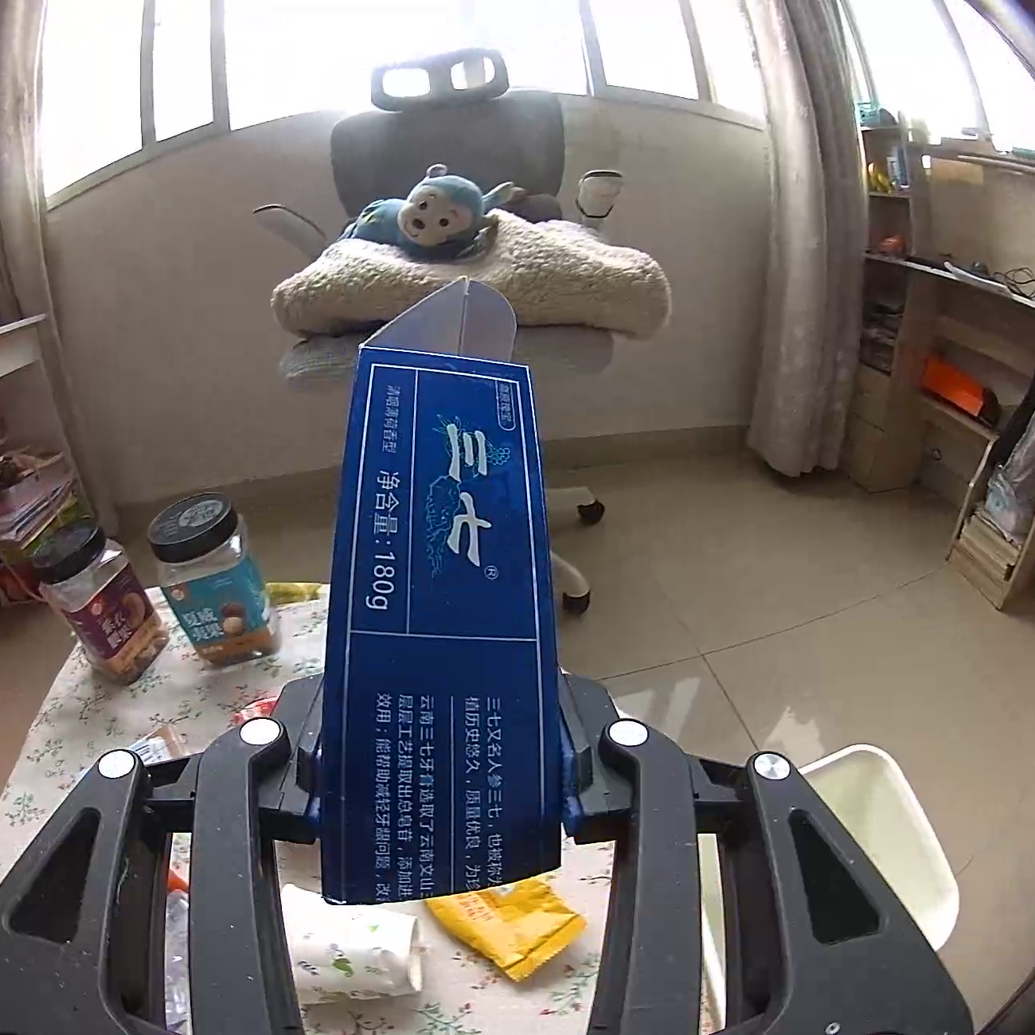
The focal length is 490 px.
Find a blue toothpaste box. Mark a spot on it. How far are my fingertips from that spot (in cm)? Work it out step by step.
Where the fingertips would meet: pixel (451, 656), depth ≈ 12.9 cm
Blue toothpaste box: pixel (440, 691), depth ≈ 8.4 cm
Forward = object depth - fingertip depth = 8.4 - 12.9 = -4.5 cm
Right of the fingertips ≈ -0.2 cm
Down from the fingertips ≈ -0.6 cm
Total distance = √(forward² + right² + down²) = √((-4.5)² + (-0.2)² + (-0.6)²) = 4.5 cm
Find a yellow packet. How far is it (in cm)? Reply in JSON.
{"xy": [520, 925], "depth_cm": 22.4}
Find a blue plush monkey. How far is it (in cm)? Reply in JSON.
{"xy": [445, 220], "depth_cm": 57.5}
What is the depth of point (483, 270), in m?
0.575
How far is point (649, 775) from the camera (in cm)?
6.7
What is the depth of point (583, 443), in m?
1.348
